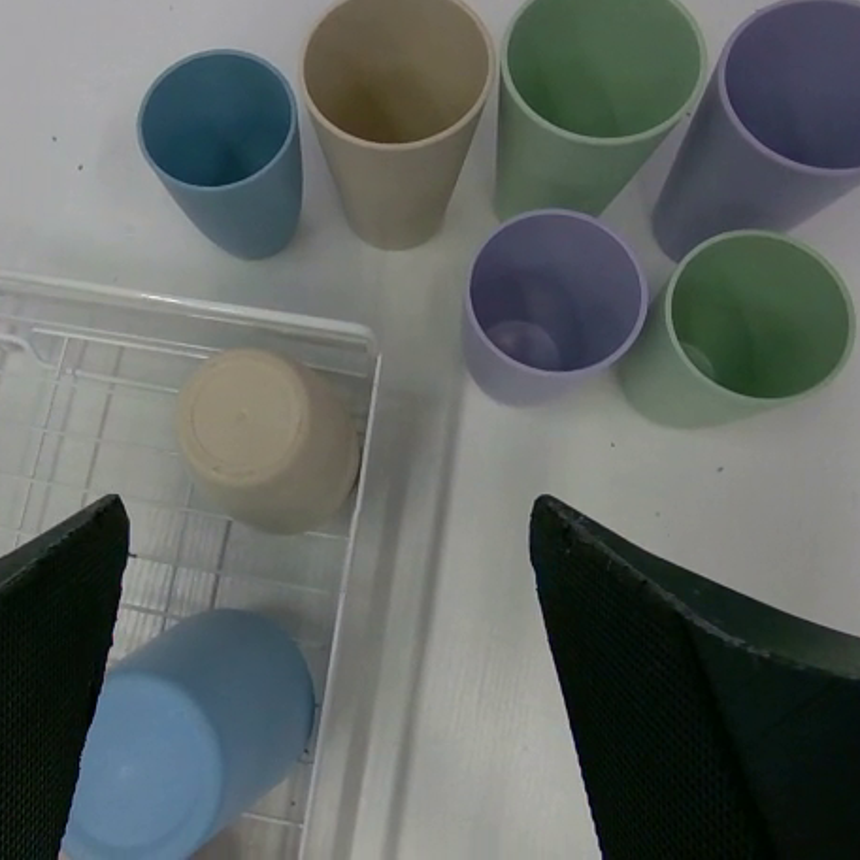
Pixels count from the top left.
In a coordinate system for this image where y increases upward, would the small matte purple cup at [557, 289] get a higher y value than the green cup at [604, 63]?
[1] no
[2] yes

1

If the photo is revealed on screen with an upward wipe, which of the green cup at [604, 63] or the small matte purple cup at [557, 289] shows up first?
[1] the small matte purple cup
[2] the green cup

1

Suppose a gust pushed the green cup at [604, 63] leftward in the camera's view. Would that bring it nearer to the blue cup at [217, 123] side to side?
[1] yes
[2] no

1

Which direction, right or left, would you tug the blue cup at [217, 123] to get it nearer the middle of the image?
[1] right
[2] left

1

